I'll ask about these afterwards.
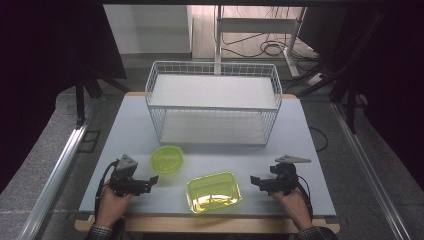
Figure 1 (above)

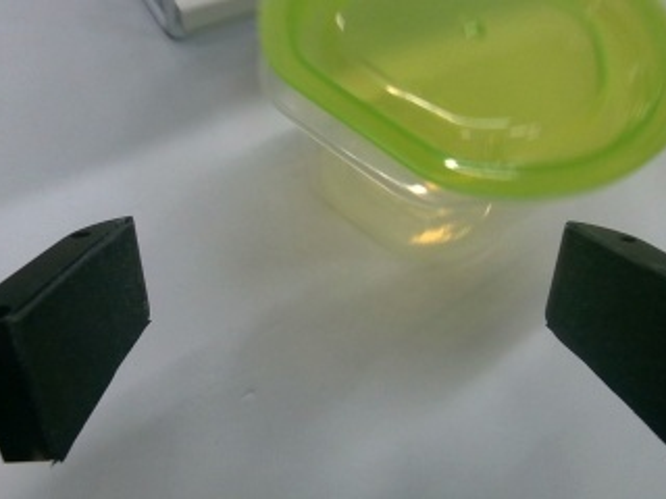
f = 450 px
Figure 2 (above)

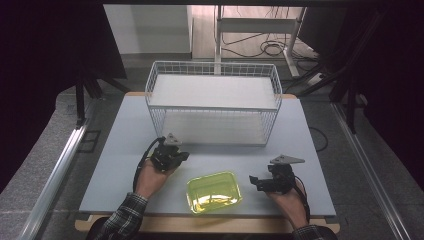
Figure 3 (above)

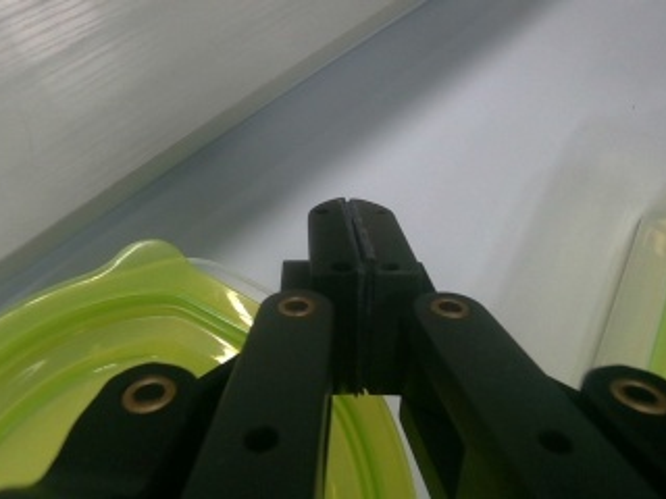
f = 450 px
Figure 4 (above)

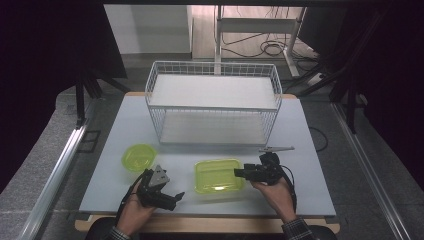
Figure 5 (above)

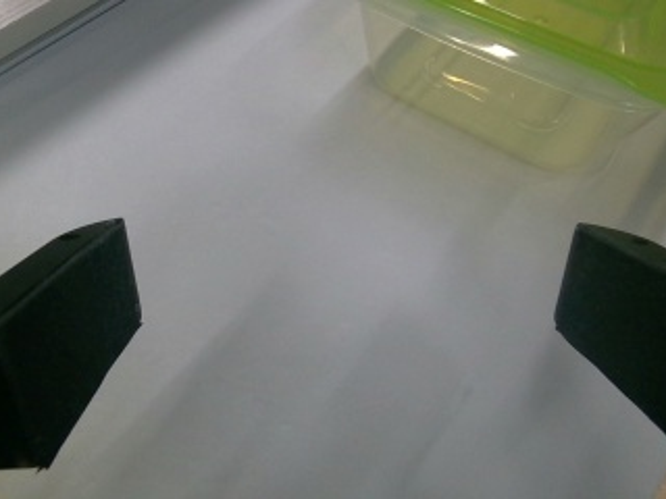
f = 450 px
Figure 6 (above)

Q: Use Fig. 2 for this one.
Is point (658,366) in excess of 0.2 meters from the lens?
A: No.
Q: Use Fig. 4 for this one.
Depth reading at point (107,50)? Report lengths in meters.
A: 0.183 meters.
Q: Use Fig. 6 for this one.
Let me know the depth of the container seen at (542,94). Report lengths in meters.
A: 0.167 meters.
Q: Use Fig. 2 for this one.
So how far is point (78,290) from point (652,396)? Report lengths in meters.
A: 0.094 meters.
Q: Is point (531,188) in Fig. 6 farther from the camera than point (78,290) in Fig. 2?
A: Yes.
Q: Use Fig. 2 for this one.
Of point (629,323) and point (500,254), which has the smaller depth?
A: Point (629,323).
